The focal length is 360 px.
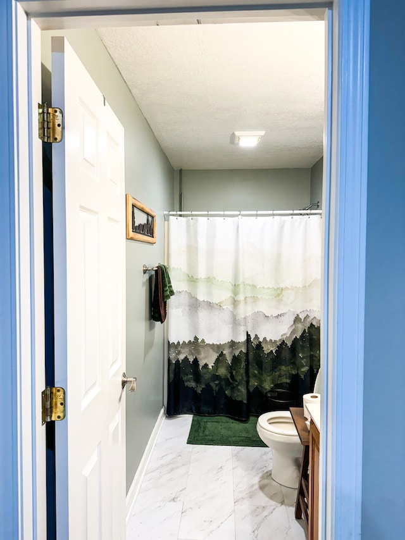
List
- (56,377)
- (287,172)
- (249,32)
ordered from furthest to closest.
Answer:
1. (287,172)
2. (249,32)
3. (56,377)

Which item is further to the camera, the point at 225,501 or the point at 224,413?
the point at 224,413

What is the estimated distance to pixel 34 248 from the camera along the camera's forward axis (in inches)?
33.2

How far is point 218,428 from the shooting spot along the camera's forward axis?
125 inches

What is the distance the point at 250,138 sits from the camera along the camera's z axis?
2.88 m

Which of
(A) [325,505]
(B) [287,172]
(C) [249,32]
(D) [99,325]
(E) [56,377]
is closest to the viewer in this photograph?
(A) [325,505]

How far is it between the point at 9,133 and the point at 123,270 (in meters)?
0.83

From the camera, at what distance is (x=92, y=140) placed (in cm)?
115

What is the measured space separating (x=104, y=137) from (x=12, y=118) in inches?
20.4

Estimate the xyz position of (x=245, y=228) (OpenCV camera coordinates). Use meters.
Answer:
(0.40, -0.38, 3.30)

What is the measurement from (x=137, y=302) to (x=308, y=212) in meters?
1.77

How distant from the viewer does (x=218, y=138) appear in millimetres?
2943

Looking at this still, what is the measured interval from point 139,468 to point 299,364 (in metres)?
1.68

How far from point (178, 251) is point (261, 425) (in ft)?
5.41

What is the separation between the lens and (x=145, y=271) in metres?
2.53

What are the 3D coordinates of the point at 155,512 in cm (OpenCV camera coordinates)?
(-27, 141, 208)

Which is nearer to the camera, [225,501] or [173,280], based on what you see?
[225,501]

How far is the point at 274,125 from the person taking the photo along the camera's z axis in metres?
2.67

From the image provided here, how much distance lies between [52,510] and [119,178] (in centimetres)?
117

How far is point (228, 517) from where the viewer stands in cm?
204

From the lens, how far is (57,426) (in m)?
0.94

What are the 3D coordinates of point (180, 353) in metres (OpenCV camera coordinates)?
(-0.21, 0.79, 3.37)

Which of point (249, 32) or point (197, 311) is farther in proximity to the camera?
point (197, 311)
